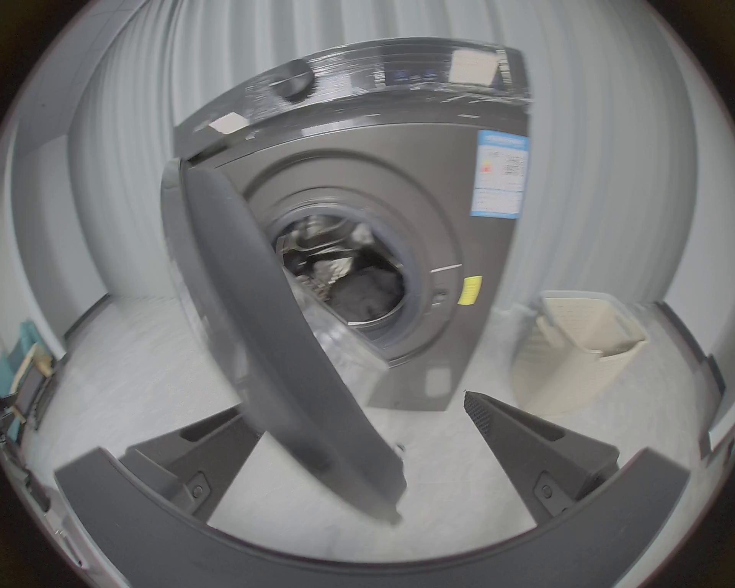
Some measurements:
1. Find the depth of point <403, 410>. Use inches.
23.2 inches
2. Checking: how far is point <370, 325> from my camera right now, in inches?
18.8 inches
3. Camera-to-point <442, 152> range, in inches?
7.9 inches
4. What's the distance from my viewpoint to point <296, 262>, in inches?
26.0 inches
5. please estimate depth for point <305, 125>
Use inches.
7.9 inches
